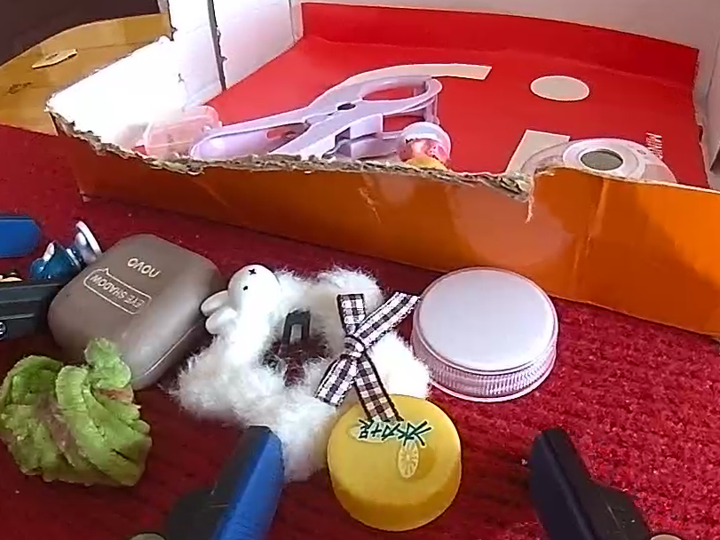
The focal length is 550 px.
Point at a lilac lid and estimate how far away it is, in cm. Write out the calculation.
Location: (485, 344)
Endpoints: (412, 329), (557, 341)
Size in the image = sqrt((557 - 412)^2 + (341 - 329)^2) = 145 px
Real size: about 3.7 cm
Depth = focal length * real size / size in the image = 550 * 3.7 / 145 = 14.0 cm
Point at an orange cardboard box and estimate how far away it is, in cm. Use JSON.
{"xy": [629, 240], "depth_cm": 12.5}
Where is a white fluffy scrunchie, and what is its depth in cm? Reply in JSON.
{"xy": [301, 355], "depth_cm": 13.4}
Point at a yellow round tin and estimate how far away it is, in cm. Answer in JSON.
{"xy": [394, 462], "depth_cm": 11.2}
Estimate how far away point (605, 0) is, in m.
0.26
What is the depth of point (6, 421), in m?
0.10
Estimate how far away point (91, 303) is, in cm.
14.3
